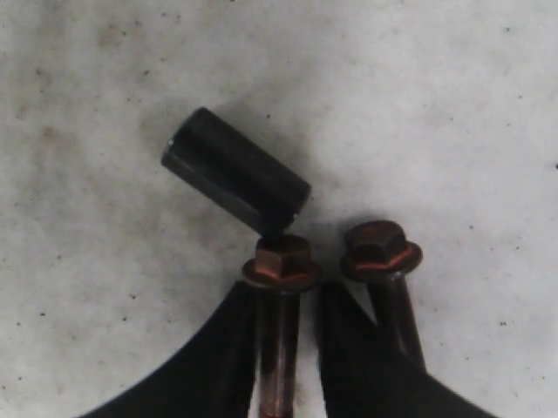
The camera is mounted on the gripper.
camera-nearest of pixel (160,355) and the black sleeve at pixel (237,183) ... The black sleeve at pixel (237,183).
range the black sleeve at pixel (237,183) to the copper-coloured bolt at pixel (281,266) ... 0.9 in.
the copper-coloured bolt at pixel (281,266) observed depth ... 4.1 in.
